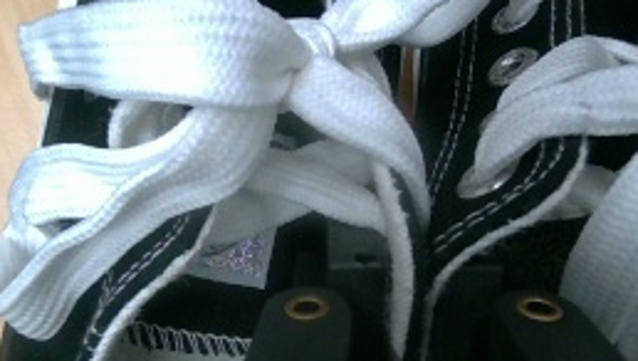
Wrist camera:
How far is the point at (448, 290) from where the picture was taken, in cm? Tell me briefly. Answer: The camera is separated from the point at (448, 290) by 8.1 centimeters.
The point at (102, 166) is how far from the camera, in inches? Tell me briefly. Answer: In camera coordinates, the point at (102, 166) has a depth of 3.4 inches.
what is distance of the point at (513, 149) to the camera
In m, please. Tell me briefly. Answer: The point at (513, 149) has a depth from the camera of 0.089 meters.
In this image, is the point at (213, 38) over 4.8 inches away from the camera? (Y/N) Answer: N
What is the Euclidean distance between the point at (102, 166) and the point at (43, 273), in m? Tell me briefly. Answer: The distance of the point at (102, 166) from the point at (43, 273) is about 0.022 meters.
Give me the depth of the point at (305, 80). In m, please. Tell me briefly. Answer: The distance from the camera to the point at (305, 80) is 0.082 meters.
